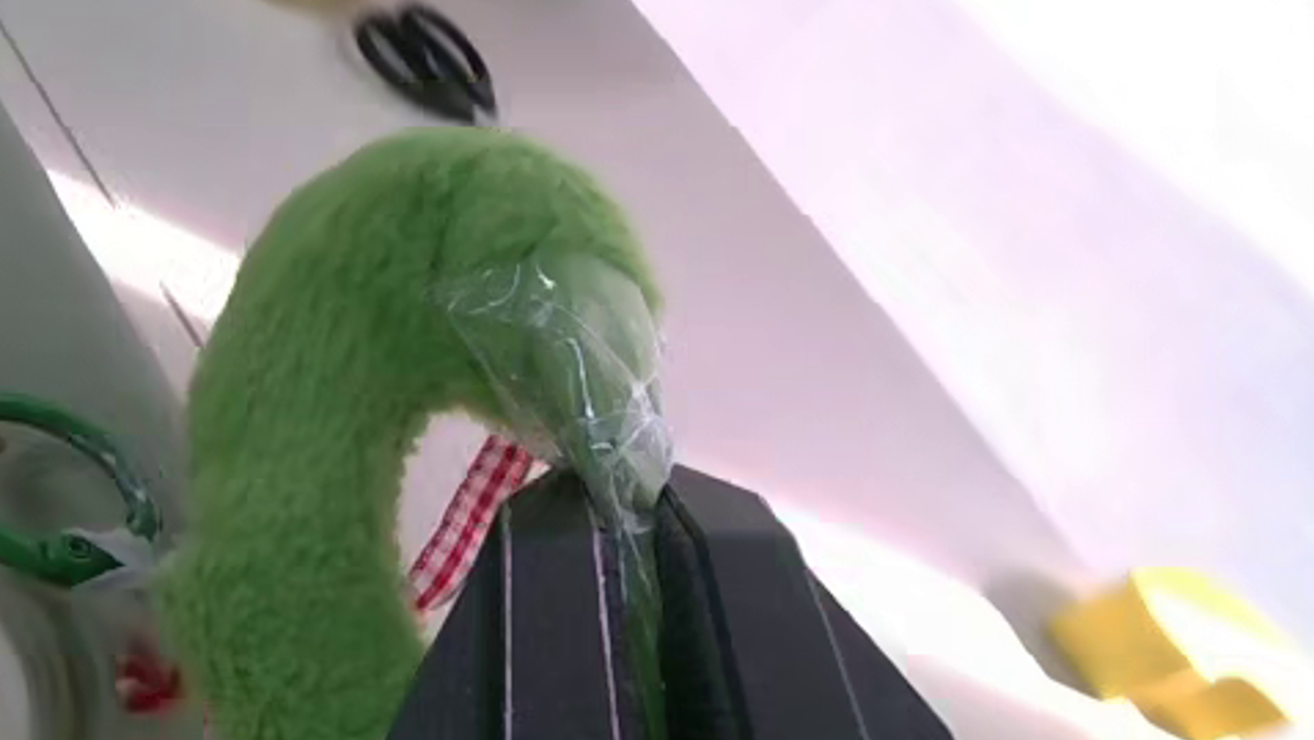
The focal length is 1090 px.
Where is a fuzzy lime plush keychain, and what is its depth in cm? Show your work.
Location: (336, 350)
Edge pixels: (223, 727), (539, 147)
Size in pixels = sqrt((539 - 223)^2 + (727 - 147)^2) = 660 px
Actual size: about 6.3 cm
Depth = focal length * actual size / size in pixels = 1090 * 6.3 / 660 = 10.4 cm
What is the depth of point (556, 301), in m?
0.097
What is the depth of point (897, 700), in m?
0.067
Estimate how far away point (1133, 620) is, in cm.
47.5
